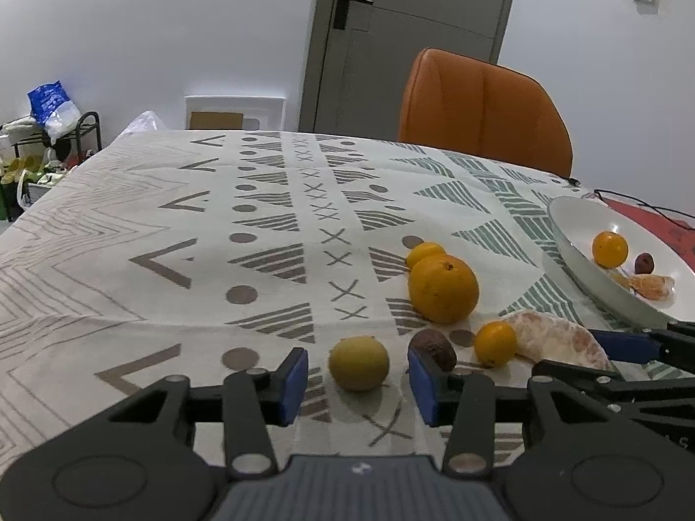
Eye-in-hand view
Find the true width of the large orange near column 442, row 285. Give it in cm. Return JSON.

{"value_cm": 4.2}

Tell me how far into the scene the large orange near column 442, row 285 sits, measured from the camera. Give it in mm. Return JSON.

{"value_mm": 205}

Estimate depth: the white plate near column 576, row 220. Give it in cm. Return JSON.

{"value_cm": 34.2}

